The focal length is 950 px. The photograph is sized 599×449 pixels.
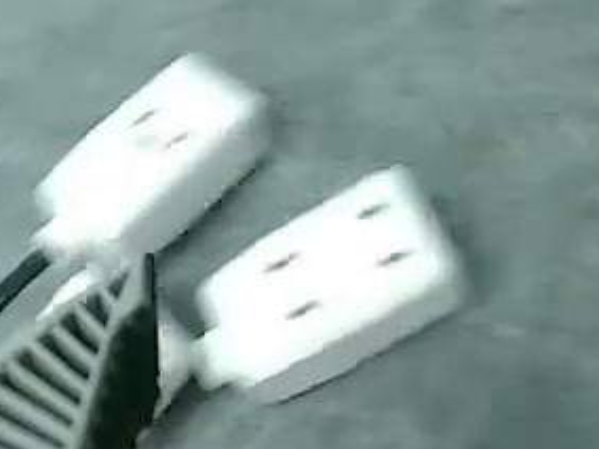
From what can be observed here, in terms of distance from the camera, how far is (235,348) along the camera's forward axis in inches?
8.26

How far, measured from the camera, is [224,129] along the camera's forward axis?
0.748 ft

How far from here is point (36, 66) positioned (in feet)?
0.908

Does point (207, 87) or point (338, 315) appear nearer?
point (338, 315)

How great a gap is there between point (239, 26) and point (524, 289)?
110 millimetres

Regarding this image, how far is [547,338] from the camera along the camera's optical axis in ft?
0.685

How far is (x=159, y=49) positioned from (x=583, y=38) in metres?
0.116

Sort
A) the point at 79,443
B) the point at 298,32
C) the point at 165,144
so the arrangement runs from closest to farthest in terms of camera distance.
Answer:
the point at 79,443
the point at 165,144
the point at 298,32

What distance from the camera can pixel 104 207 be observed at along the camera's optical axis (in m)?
0.222

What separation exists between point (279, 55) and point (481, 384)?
0.343 feet

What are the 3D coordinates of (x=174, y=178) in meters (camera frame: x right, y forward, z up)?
(-0.030, 0.225, 0.011)

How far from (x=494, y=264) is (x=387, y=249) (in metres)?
0.030

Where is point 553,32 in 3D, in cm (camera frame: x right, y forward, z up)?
(6.5, 24.2, 4.9)

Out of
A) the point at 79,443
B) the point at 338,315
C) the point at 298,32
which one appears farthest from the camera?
the point at 298,32

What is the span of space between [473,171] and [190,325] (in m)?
0.077

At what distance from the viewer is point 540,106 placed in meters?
0.234

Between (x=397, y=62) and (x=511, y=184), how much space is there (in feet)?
0.153

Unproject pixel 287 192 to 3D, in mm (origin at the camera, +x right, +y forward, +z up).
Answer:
(-3, 239, 8)

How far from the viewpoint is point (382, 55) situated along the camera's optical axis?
25.1 centimetres

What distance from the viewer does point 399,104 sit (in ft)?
0.799

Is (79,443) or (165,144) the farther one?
(165,144)

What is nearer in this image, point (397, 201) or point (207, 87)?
point (397, 201)

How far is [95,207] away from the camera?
0.223 m
